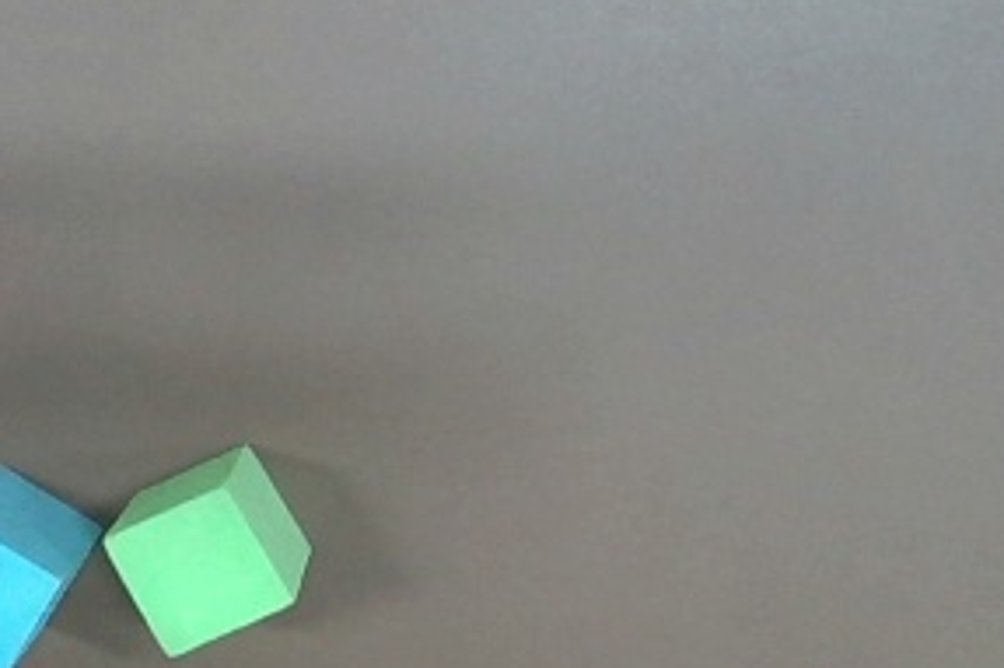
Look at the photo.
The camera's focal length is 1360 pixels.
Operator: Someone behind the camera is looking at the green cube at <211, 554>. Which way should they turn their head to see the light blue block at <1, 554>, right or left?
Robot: Left
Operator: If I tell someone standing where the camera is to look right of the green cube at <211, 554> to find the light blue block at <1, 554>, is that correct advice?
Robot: No
